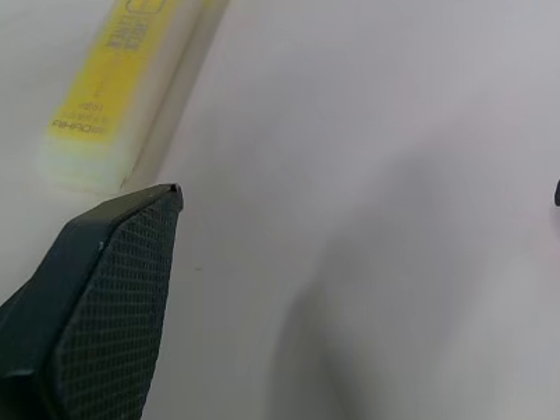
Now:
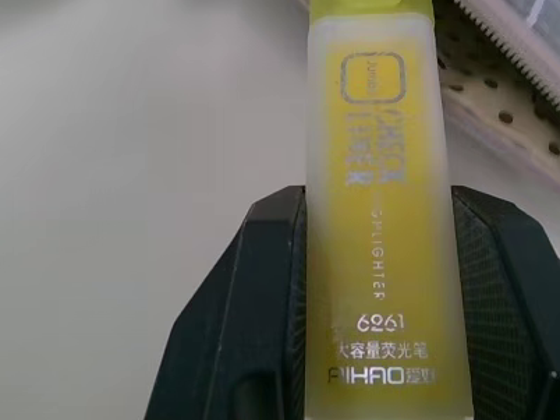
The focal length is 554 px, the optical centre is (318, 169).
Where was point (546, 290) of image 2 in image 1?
on the gripper
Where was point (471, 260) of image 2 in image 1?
on the gripper
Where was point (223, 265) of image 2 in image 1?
on the gripper
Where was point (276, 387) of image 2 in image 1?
on the gripper
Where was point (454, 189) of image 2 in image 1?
on the gripper
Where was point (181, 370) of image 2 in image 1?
on the gripper
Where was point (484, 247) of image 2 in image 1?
on the gripper
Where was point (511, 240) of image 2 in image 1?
on the gripper
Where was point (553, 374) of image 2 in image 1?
on the gripper
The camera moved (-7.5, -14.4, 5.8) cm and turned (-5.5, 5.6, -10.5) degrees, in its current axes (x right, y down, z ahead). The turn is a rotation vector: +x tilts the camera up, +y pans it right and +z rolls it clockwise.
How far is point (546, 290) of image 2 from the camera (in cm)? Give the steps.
Match in image 1: it moves with the camera, so can't triangulate
Depth ≈ 6.5 cm
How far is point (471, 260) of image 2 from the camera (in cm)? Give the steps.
Match in image 1: it moves with the camera, so can't triangulate
Depth ≈ 7.9 cm
